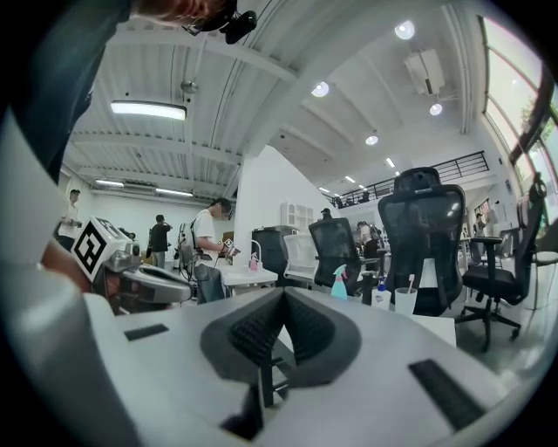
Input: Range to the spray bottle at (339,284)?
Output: Approximately 0.56 m.
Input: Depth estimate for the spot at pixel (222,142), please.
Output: Approximately 2.17 m.
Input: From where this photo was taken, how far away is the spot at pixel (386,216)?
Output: Approximately 0.66 m.
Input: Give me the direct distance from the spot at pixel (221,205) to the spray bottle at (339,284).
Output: Approximately 1.29 m.
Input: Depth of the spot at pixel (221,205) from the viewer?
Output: Approximately 1.31 m.
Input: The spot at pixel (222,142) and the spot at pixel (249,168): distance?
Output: Approximately 0.80 m.
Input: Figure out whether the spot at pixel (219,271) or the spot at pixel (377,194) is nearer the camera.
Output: The spot at pixel (219,271).
